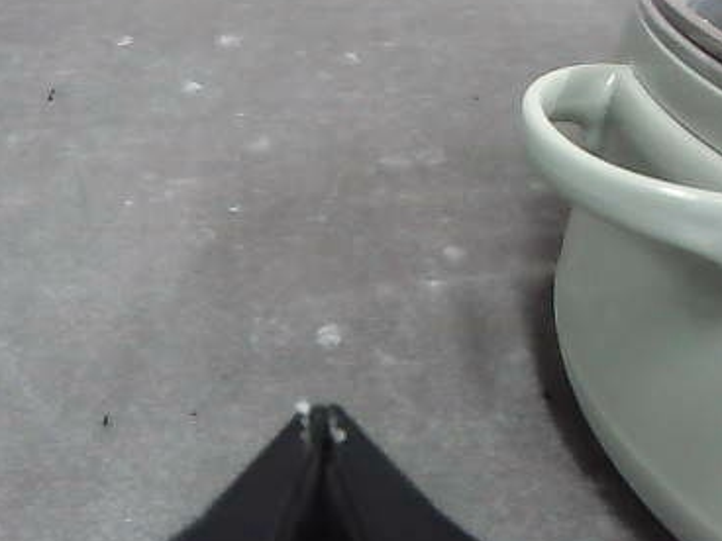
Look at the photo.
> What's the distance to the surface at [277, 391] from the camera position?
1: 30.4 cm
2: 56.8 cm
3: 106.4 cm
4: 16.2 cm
1
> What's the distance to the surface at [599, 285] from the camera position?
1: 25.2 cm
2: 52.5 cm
1
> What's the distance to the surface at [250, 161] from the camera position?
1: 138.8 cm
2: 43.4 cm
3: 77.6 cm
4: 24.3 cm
2
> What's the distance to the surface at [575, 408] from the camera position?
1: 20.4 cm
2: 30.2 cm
2
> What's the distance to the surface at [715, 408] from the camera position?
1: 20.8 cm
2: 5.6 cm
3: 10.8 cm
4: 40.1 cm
1
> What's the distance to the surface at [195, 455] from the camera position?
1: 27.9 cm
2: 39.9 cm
1
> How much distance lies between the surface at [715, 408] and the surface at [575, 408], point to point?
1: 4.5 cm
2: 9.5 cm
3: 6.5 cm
2
